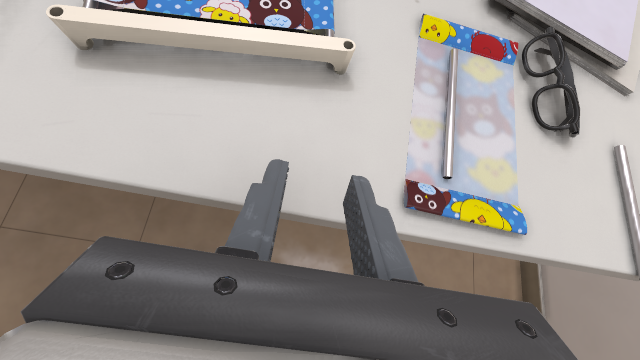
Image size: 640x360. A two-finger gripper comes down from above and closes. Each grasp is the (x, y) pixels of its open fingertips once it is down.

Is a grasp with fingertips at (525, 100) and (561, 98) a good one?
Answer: Yes

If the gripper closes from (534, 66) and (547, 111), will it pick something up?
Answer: No

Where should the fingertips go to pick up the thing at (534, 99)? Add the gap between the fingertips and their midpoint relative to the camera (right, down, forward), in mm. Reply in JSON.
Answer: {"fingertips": [[518, 75], [562, 100]], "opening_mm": 64, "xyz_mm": [271, -113, 328]}

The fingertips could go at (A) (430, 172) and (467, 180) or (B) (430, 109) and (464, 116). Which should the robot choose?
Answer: B

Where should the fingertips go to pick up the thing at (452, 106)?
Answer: [[435, 107], [460, 114]]

